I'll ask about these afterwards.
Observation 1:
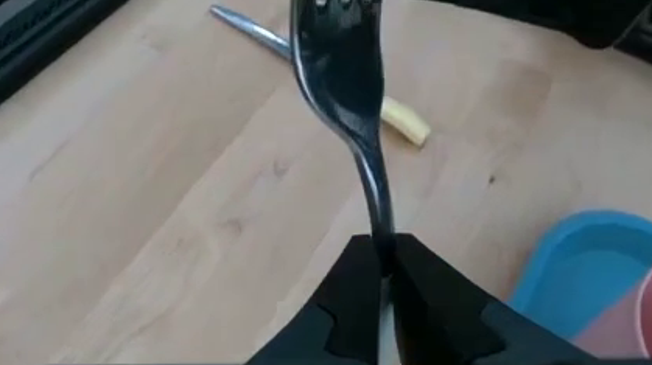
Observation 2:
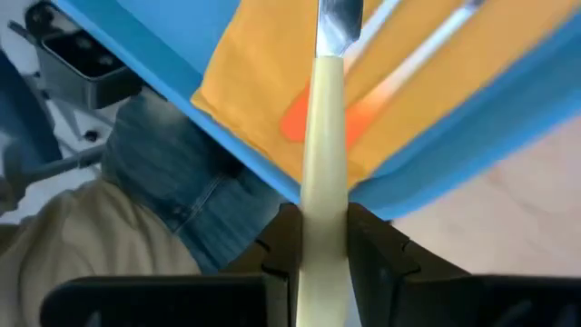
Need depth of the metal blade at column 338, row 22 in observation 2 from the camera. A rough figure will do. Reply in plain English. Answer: Depth: 10 centimetres.
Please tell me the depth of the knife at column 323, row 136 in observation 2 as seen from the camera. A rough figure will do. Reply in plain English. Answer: 10 centimetres, roughly.
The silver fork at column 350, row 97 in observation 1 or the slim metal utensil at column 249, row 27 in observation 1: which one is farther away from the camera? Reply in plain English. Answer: The slim metal utensil is more distant.
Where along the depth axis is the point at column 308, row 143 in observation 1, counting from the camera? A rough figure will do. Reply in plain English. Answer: It's 37 centimetres away.
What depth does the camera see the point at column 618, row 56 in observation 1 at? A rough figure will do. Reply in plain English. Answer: It's 43 centimetres away.
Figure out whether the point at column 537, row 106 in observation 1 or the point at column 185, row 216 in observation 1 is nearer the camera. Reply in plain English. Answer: The point at column 185, row 216 in observation 1 is in front.
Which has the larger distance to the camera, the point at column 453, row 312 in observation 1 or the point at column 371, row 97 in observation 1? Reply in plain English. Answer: The point at column 371, row 97 in observation 1, by depth.
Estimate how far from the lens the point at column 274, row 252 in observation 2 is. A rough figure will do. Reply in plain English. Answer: The depth is 7 centimetres.
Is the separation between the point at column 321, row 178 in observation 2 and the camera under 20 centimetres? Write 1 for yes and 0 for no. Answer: 1
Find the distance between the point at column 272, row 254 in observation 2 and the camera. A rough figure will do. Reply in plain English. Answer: That's 7 centimetres.
